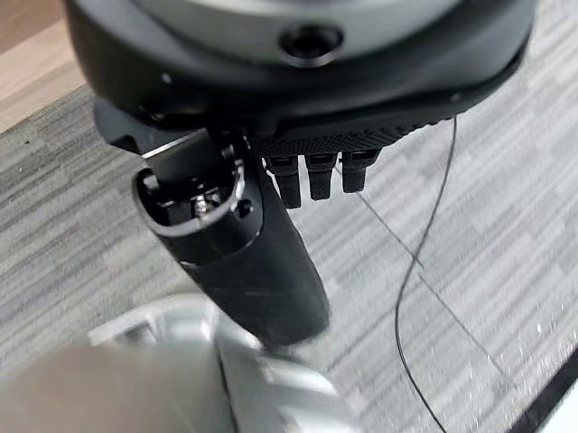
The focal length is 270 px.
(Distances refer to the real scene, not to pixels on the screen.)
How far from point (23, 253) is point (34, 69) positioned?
37.6cm

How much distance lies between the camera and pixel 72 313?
1.749ft

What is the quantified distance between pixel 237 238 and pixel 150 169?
0.03m

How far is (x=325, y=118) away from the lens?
0.06 meters

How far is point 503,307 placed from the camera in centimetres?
60.1

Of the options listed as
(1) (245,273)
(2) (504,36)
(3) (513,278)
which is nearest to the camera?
(2) (504,36)

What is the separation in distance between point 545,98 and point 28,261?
1294 millimetres

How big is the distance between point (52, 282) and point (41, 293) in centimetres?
2.8

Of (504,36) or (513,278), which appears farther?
(513,278)

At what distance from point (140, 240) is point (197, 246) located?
58.0 centimetres

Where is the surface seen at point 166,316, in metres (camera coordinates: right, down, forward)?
(-0.099, 0.074, 0.222)

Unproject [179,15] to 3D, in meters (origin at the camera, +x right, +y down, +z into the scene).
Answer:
(-0.018, -0.035, 0.045)

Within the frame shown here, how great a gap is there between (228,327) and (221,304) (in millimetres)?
129

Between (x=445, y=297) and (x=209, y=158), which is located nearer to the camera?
(x=209, y=158)

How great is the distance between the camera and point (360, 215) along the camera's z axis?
24.52 inches

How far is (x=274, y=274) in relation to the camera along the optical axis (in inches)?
3.51

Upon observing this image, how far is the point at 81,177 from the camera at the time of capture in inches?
23.23

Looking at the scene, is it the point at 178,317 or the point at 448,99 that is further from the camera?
the point at 178,317

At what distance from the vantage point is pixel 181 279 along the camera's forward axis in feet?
1.84

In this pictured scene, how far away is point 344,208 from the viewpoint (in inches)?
24.53

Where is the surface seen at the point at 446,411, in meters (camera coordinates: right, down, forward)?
(0.317, 0.375, 0.546)

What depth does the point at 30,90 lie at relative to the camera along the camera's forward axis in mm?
552

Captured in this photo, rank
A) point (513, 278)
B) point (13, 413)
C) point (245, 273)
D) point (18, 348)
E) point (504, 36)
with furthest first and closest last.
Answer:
point (513, 278) > point (18, 348) > point (13, 413) > point (245, 273) > point (504, 36)
